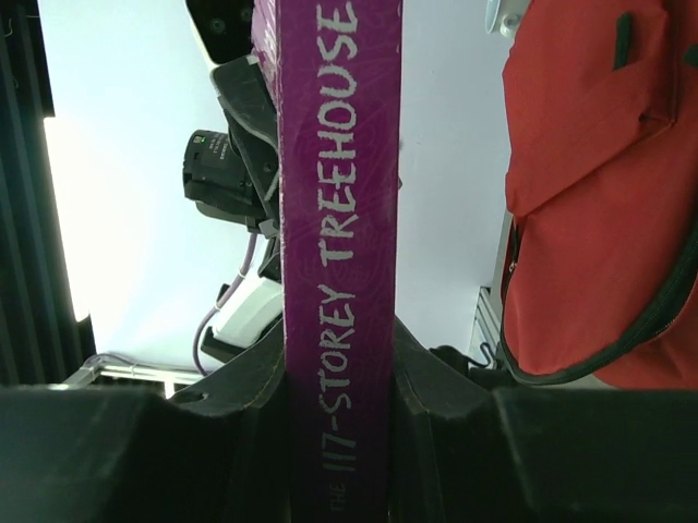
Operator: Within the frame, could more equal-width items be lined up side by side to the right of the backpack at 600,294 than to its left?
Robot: No
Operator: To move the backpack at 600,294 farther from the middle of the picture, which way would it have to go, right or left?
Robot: Right
